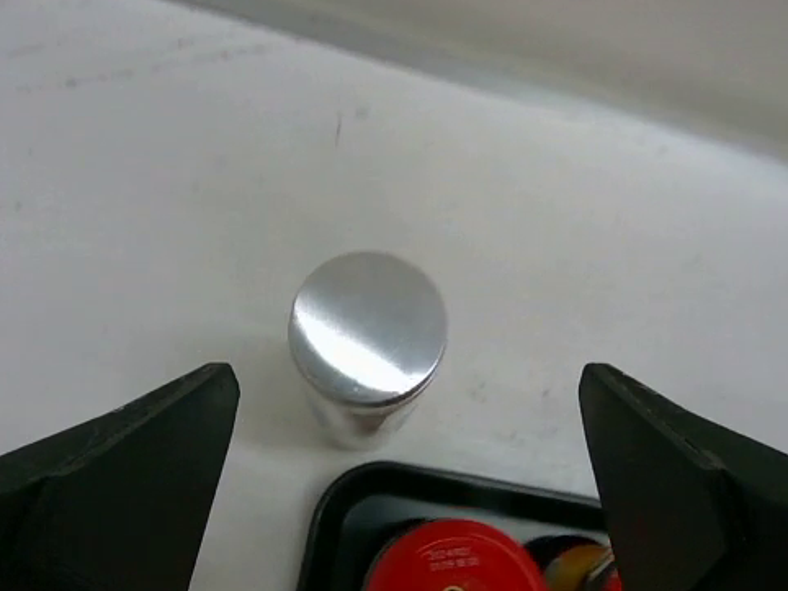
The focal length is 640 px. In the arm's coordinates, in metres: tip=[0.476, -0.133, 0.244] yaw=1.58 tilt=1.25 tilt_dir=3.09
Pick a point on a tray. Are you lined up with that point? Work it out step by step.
Tray: at (375, 496)
Where the gripper would land if lowered straight down: (353, 477)
Gap right in the picture: about 0.014 m
Gap up in the picture: about -0.008 m
Picture right, in the arm's axes = (cos(yaw), sin(yaw)) = (cos(1.58), sin(1.58)) = (-0.009, 1.000)
Picture up, in the arm's axes = (-sin(yaw), cos(yaw)) = (-1.000, -0.009)
Move = gap right * picture right + gap up * picture up = 0.014 * (-0.009, 1.000) + (-0.008) * (-1.000, -0.009) = (0.008, 0.014) m
Target = tip + move = (0.476, -0.133) + (0.008, 0.014) = (0.484, -0.119) m
Length of the move = sqrt(0.008^2 + 0.014^2) = 0.016 m
Lined up (within 0.02 m)? 0.016 < 0.02, so yes
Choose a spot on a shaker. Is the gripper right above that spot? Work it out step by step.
Shaker: at (367, 320)
Where the gripper would land if lowered straight down: (353, 477)
Gap right in the picture: about -0.004 m
Gap up in the picture: about 0.041 m
Picture right, in the arm's axes = (cos(yaw), sin(yaw)) = (cos(1.58), sin(1.58)) = (-0.009, 1.000)
Picture up, in the arm's axes = (-sin(yaw), cos(yaw)) = (-1.000, -0.009)
Move = gap right * picture right + gap up * picture up = -0.004 * (-0.009, 1.000) + 0.041 * (-1.000, -0.009) = (-0.041, -0.004) m
Target = tip + move = (0.476, -0.133) + (-0.041, -0.004) = (0.435, -0.137) m
Length of the move = sqrt((-0.041)^2 + (-0.004)^2) = 0.041 m
Lined up (within 0.02 m)? 0.041 >= 0.02, so no
